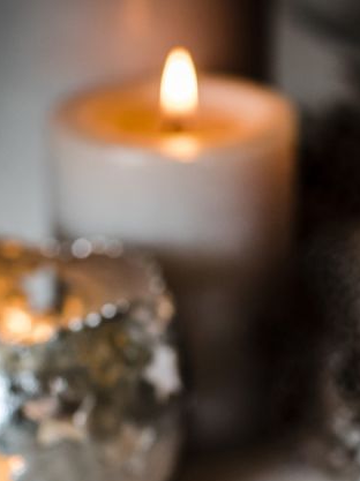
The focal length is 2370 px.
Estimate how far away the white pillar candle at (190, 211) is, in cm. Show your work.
Endpoints: (192, 60), (192, 433)
Physical span ≈ 14.5 cm
Span in pixels = 433 - 60 = 373 px
Distance from the camera = focal length · physical span / span in pixels = 2370 · 14.5 / 373 = 92.1 cm
